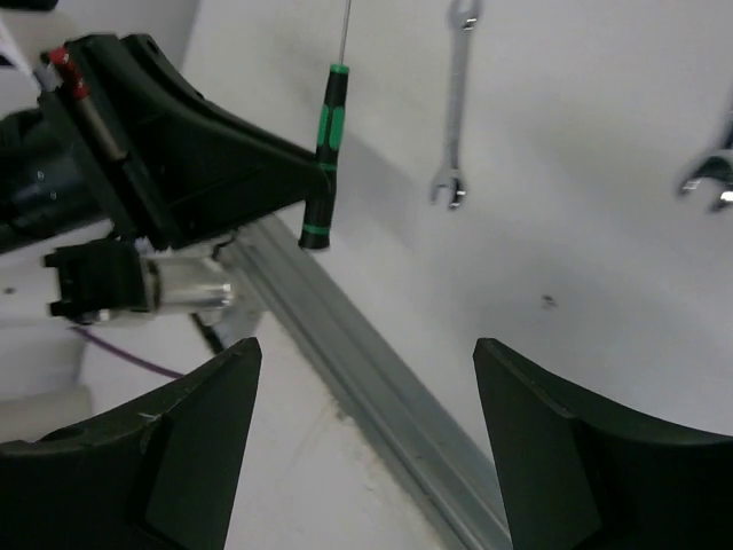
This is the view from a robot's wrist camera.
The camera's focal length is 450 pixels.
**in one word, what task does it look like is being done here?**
handover

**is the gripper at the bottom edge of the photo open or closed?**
open, with nothing between the jaws

**How far off is the rail @ (378, 378) from whoever took this picture? Report lengths in inches.**
About 15.2 in from the camera.

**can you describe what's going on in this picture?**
a black gripper on another robot arm is holding a black and green screwdriver over a white surface, with two wrenches lying on it. a metal rail runs diagonally across the view, and the camera's own black jaws show at the bottom, spread apart.

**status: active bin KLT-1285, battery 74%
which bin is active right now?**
KLT-1285

